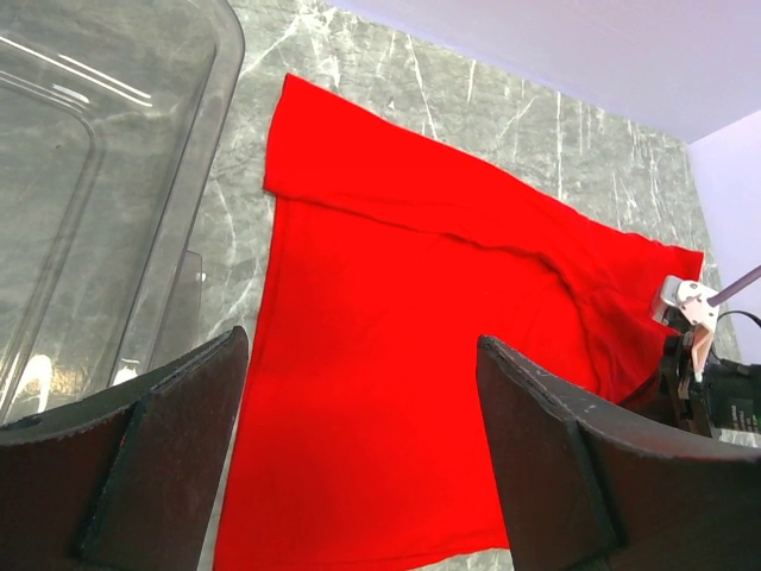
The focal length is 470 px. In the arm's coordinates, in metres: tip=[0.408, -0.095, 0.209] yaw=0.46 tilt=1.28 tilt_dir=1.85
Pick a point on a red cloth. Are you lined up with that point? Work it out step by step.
Red cloth: pixel (413, 250)
Where the gripper would land if lowered straight down: (220, 398)
Offset right in the picture ≈ 0.149 m
Offset up in the picture ≈ 0.139 m
Picture right, in the arm's axes = (cos(yaw), sin(yaw)) = (cos(0.46), sin(0.46)) = (0.896, 0.444)
Picture up, in the arm's axes = (-sin(yaw), cos(yaw)) = (-0.444, 0.896)
Move = offset right · picture right + offset up · picture up = 0.149 · (0.896, 0.444) + 0.139 · (-0.444, 0.896) = (0.072, 0.191) m
Target = tip + move = (0.408, -0.095) + (0.072, 0.191) = (0.480, 0.096) m
Length of the move = √(0.072² + 0.191²) = 0.204 m
Lined up (within 0.02 m)? 0.204 ≥ 0.02, so no
